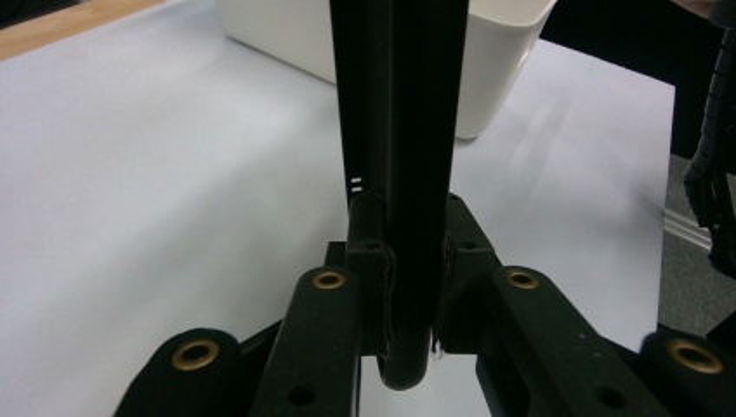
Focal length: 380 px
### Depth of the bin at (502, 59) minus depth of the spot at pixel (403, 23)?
177 mm

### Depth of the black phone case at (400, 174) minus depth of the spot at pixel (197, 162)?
-183 mm

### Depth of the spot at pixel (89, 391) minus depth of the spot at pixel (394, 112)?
96 mm

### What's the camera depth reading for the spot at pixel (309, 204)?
240 mm

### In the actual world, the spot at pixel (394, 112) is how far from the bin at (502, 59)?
202 mm

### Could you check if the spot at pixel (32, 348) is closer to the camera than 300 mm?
yes

